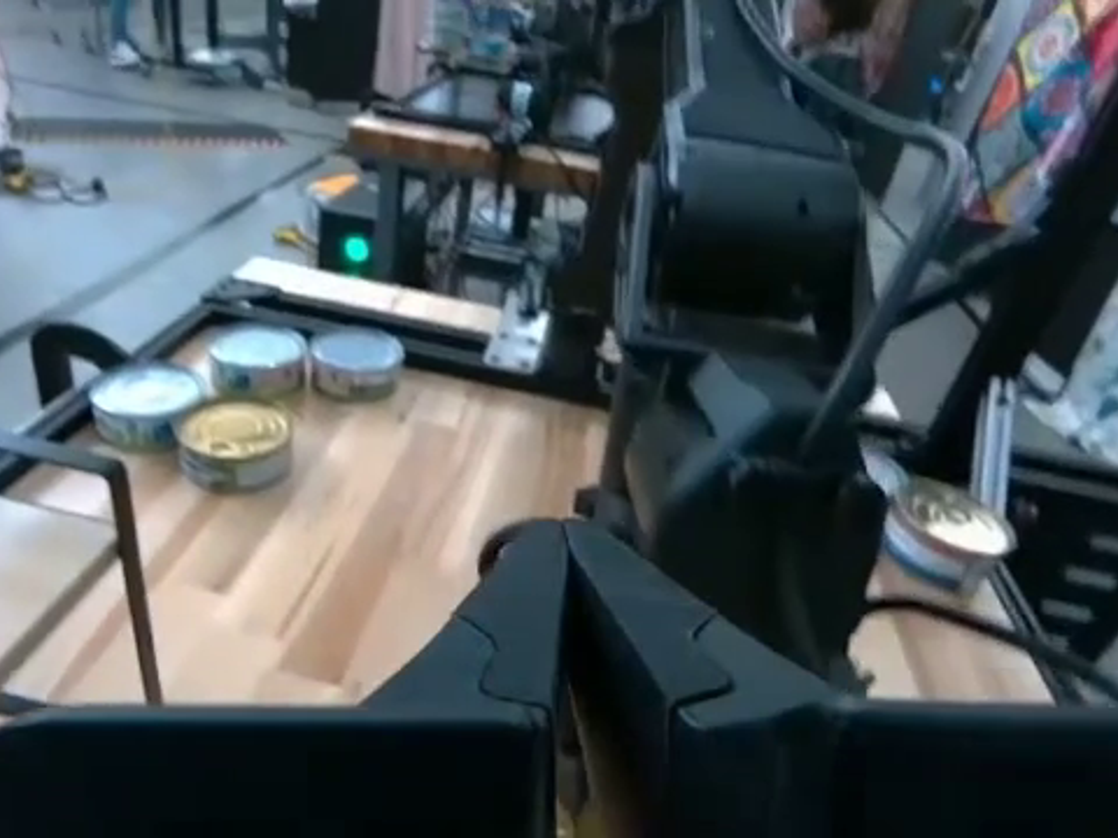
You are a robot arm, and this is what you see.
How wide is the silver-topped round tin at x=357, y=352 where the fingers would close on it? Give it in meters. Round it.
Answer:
0.08m
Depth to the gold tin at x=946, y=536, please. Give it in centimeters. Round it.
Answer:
56cm
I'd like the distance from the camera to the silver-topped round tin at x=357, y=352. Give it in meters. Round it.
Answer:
0.70m
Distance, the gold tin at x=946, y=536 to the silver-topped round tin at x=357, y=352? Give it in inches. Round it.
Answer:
20in
